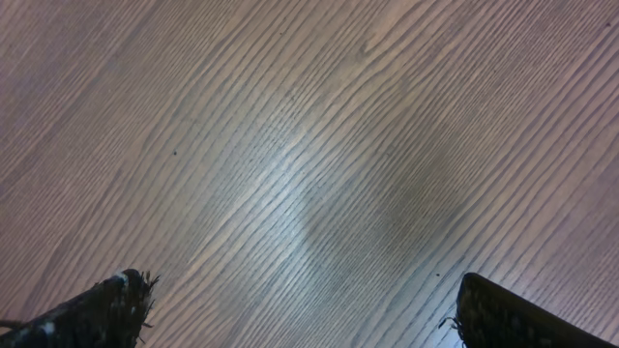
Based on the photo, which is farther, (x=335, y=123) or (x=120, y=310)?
(x=335, y=123)

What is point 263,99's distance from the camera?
316 mm

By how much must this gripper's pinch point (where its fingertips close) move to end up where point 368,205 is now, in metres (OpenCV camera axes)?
(0.058, -0.004, 0.204)

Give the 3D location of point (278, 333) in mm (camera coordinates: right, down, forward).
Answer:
(-27, 154, 299)

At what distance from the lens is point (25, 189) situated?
1.098ft

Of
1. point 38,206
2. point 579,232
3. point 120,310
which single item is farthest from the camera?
point 38,206

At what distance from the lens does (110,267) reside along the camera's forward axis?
320 millimetres

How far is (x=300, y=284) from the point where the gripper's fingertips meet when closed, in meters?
0.218

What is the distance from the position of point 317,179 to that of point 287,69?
11.5cm

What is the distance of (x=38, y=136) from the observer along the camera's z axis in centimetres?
33.8

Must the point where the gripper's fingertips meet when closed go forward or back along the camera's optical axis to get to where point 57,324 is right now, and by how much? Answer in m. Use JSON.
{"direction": "back", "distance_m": 0.034}

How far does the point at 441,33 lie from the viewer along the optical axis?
30.3 centimetres

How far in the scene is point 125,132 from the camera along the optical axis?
32.8cm

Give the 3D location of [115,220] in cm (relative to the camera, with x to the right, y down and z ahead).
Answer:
(-19.8, 5.0, 32.3)

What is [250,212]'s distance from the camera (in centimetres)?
30.9

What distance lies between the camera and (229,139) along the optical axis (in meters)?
0.317

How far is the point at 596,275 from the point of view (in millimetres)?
275

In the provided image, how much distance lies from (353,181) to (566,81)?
0.713 ft

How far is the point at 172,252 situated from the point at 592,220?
0.394m

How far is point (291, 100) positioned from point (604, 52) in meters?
0.292

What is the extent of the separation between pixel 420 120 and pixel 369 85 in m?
0.059

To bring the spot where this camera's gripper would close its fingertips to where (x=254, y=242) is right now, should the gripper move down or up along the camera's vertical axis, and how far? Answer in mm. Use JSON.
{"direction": "down", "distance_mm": 33}

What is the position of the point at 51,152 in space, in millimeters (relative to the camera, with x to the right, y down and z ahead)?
(-275, -22, 335)

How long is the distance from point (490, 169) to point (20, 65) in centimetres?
50.5

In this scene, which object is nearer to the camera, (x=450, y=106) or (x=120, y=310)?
(x=120, y=310)

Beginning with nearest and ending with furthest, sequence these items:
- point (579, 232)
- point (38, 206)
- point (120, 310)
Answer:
point (120, 310) < point (579, 232) < point (38, 206)

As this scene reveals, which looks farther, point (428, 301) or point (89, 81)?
point (89, 81)
